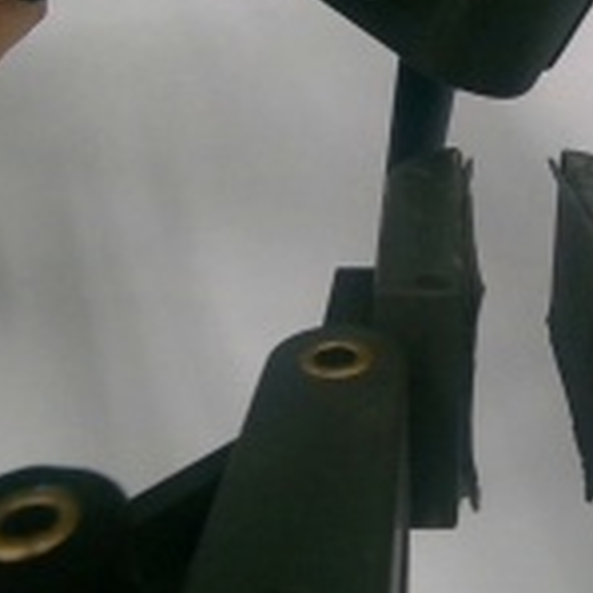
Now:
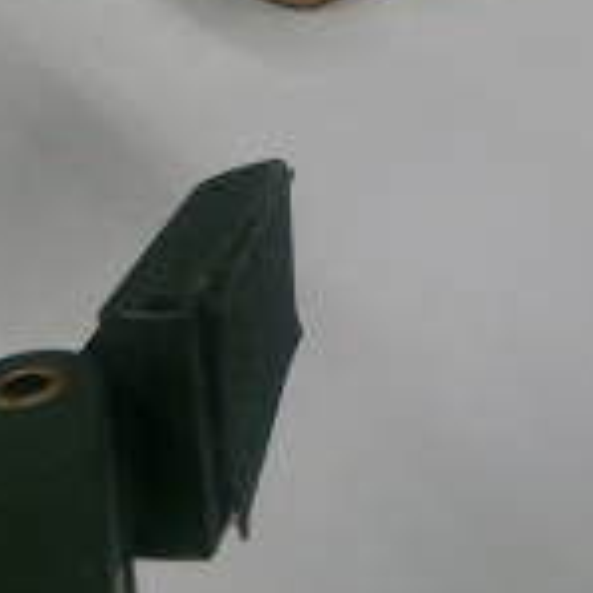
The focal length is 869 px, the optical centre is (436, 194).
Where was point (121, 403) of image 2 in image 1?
on the gripper
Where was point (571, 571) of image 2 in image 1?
out of view
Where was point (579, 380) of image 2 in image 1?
out of view
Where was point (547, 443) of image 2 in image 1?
out of view
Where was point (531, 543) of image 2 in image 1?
out of view
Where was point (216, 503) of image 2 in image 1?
on the gripper
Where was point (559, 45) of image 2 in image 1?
out of view
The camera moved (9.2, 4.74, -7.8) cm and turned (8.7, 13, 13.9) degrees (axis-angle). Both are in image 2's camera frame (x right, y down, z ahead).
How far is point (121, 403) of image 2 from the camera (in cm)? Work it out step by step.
In image 1: it moves with the camera, so can't triangulate
Depth ≈ 7.0 cm
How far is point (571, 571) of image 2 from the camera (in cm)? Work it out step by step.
In image 1: out of view, so can't triangulate
Depth ≈ 19.3 cm
